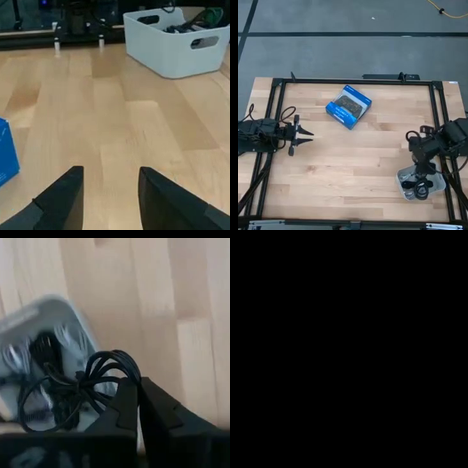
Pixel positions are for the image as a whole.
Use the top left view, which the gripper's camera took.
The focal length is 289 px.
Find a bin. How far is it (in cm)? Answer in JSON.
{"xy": [180, 47], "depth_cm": 46.8}
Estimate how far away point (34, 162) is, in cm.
33.8
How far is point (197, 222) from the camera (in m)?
0.06
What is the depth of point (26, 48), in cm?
71.4
